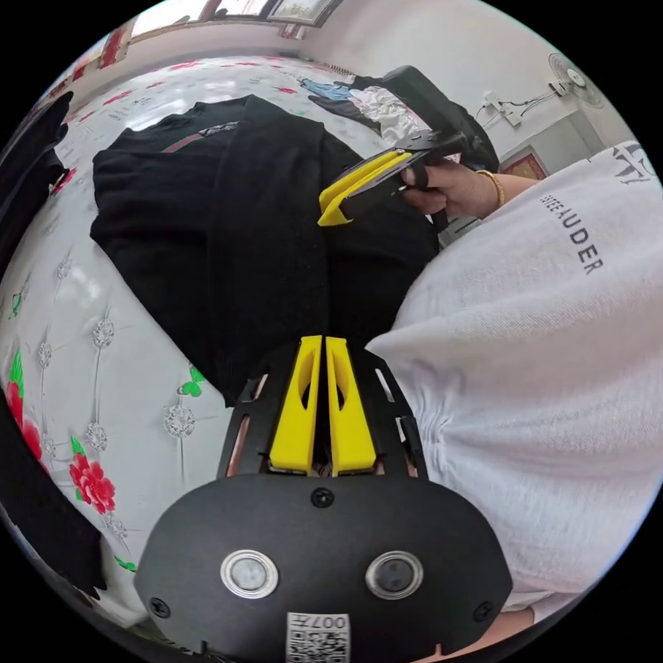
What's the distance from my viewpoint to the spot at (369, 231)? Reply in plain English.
The spot at (369, 231) appears at a camera distance of 35.5cm.
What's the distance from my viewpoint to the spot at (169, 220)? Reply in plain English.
The spot at (169, 220) appears at a camera distance of 21.2cm.
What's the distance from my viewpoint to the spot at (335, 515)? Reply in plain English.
The spot at (335, 515) appears at a camera distance of 4.1cm.
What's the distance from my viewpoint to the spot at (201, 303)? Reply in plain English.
The spot at (201, 303) appears at a camera distance of 22.0cm.
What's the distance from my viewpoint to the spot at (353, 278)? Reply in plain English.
The spot at (353, 278) appears at a camera distance of 31.7cm.
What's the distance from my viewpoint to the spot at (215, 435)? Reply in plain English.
The spot at (215, 435) appears at a camera distance of 19.3cm.
